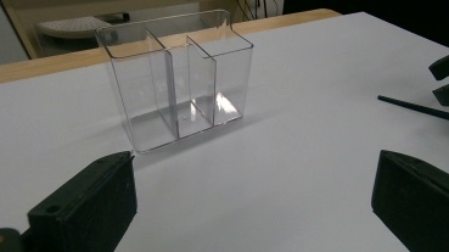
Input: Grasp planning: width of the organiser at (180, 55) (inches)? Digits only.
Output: 5.1
